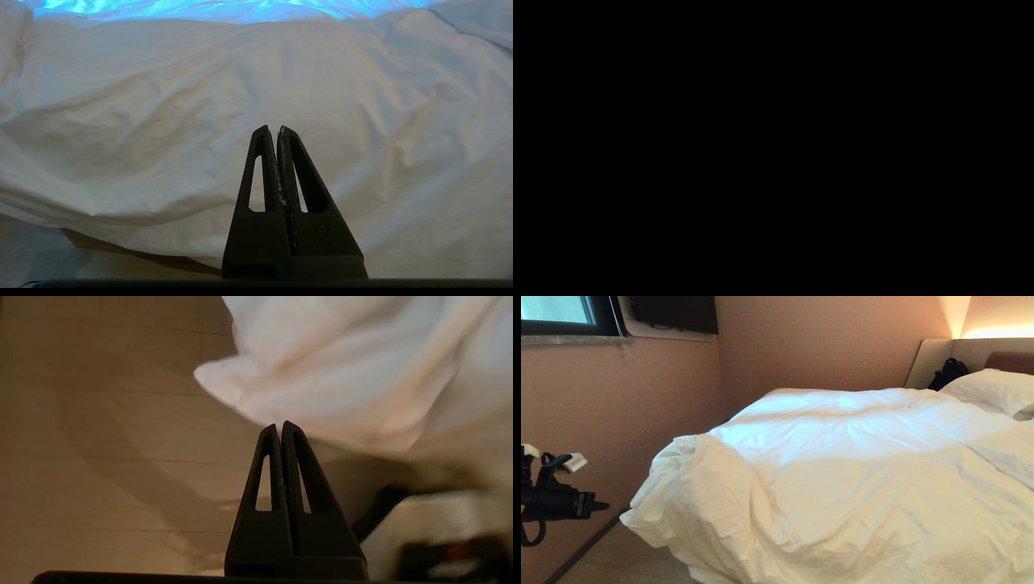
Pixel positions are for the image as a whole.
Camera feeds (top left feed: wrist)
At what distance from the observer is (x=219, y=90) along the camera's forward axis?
15.12 inches

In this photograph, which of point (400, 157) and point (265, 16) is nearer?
point (400, 157)

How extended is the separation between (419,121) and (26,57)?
62.9cm

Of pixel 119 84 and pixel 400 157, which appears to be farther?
pixel 119 84

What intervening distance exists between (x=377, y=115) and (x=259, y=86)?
168 millimetres

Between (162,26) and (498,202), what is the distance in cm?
63.1

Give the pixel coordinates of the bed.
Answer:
(86,242)

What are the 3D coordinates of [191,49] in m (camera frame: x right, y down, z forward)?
(-0.116, -0.167, 0.456)

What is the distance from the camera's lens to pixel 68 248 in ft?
2.666

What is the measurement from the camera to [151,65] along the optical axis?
1.371ft

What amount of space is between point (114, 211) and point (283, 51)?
0.370 meters

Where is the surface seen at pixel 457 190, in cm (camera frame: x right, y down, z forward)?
(26.1, 6.1, 33.6)

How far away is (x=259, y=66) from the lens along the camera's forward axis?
15.90 inches

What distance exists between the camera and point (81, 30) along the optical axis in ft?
1.685

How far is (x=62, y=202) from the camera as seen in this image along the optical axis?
1.321 feet

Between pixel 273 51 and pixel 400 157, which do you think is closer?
pixel 400 157

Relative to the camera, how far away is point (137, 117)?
0.374 m

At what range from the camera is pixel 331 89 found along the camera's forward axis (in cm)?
36.7
